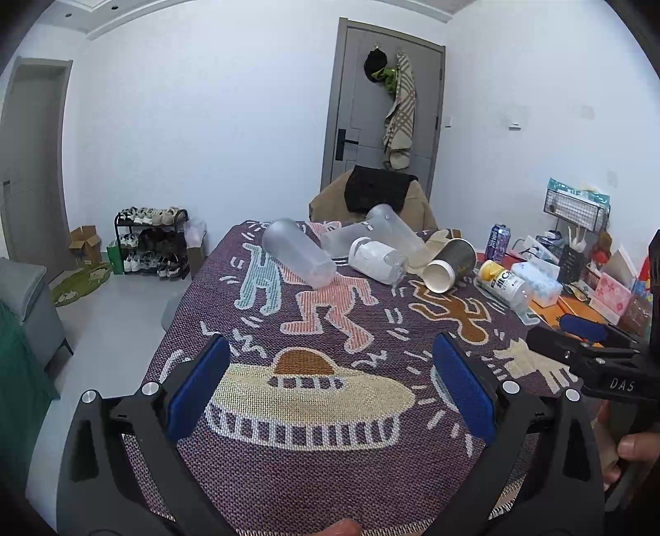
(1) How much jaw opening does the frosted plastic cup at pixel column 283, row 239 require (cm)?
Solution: ~6.7 cm
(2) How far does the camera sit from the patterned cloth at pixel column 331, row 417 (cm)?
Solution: ~21.6 cm
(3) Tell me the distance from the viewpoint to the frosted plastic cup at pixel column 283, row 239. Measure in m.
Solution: ~0.467 m
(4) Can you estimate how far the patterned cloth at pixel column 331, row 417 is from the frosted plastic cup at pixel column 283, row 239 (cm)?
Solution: ~33.1 cm
